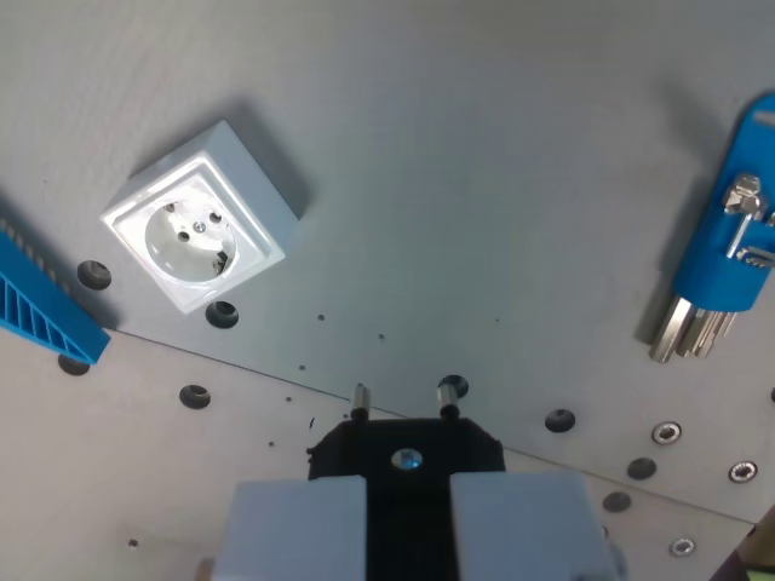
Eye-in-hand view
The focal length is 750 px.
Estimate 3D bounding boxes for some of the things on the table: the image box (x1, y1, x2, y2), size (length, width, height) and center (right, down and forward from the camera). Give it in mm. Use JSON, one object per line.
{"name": "white power socket", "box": [101, 121, 298, 312], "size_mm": [61, 61, 51], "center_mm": [-86, -37, 356]}

